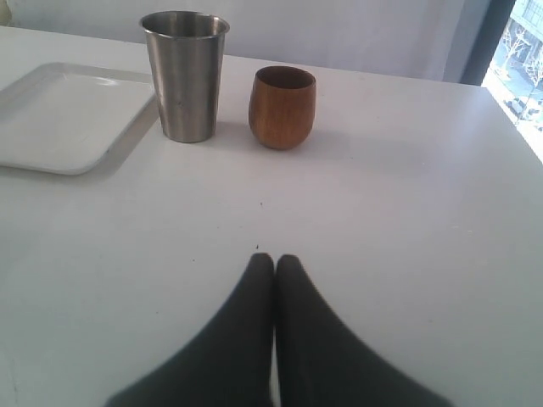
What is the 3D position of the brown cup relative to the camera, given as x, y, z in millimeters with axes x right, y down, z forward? (14, -92, 442)
